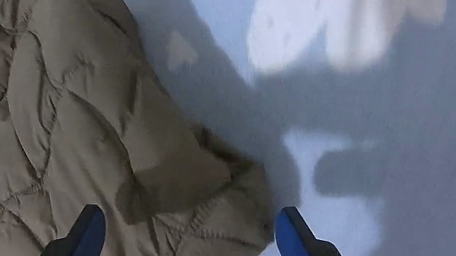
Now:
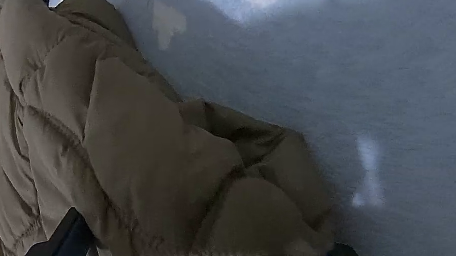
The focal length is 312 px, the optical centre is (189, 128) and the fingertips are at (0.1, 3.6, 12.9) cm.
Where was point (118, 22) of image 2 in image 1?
[134, 31]
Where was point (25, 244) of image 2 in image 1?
[22, 203]
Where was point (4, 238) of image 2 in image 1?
out of view
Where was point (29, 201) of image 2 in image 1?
[36, 166]
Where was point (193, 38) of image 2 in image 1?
[199, 73]
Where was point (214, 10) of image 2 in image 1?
[224, 59]
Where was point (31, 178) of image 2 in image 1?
[47, 148]
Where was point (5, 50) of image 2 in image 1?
[46, 33]
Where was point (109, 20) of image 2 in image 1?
[129, 29]
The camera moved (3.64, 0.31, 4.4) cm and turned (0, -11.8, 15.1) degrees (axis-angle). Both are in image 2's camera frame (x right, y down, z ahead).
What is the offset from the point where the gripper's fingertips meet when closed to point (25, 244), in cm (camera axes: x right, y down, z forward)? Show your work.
In image 1: (22, 203)
Lens distortion: too large to triangulate
Estimated depth ≈ 14.4 cm
Right of the camera ≈ -9.0 cm
Down from the camera ≈ 6.4 cm
From the fingertips = (right, down, depth) - fingertips = (-9.0, 6.4, 14.4) - (0.1, 3.6, 12.9) = (-9.1, 2.8, 1.5) cm
Between the fingers? no
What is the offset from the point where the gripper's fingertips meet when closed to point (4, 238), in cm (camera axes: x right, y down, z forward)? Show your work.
In image 1: out of view, so can't triangulate
Estimated depth ≈ 15.5 cm
Right of the camera ≈ -11.2 cm
Down from the camera ≈ 6.6 cm
From the fingertips = (right, down, depth) - fingertips = (-11.2, 6.6, 15.5) - (0.1, 3.6, 12.9) = (-11.3, 3.0, 2.6) cm
Between the fingers? no
